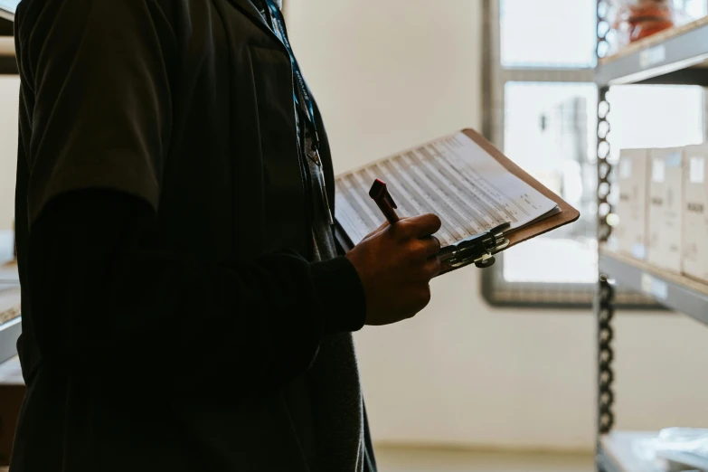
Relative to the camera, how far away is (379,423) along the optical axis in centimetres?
255

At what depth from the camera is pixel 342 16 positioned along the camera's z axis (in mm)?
2471

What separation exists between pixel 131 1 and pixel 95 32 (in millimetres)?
43

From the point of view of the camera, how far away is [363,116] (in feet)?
8.20

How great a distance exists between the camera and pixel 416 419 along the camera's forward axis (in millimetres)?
2541

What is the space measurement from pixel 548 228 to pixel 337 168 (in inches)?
76.0

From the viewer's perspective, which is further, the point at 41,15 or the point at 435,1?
the point at 435,1

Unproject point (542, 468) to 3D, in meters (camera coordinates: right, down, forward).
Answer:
(0.71, 0.88, 2.38)

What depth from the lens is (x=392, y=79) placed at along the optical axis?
2479 mm

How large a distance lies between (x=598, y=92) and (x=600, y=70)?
5 centimetres

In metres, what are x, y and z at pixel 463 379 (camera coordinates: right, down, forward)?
(0.44, 0.57, 2.53)

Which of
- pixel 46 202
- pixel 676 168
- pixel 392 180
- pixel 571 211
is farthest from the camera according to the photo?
pixel 676 168

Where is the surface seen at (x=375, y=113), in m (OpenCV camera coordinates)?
(0.09, -0.48, 2.50)

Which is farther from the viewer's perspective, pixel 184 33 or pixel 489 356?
pixel 489 356

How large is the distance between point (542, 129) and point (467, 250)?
204cm

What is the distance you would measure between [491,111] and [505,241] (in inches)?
76.4

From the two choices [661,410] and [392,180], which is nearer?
[392,180]

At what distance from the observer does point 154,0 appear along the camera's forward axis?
526 mm

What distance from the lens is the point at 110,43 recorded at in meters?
0.48

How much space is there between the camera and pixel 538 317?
2508mm

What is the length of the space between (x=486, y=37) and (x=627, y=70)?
4.31ft

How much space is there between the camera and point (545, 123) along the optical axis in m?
2.52

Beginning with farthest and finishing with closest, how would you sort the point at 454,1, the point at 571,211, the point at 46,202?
1. the point at 454,1
2. the point at 571,211
3. the point at 46,202
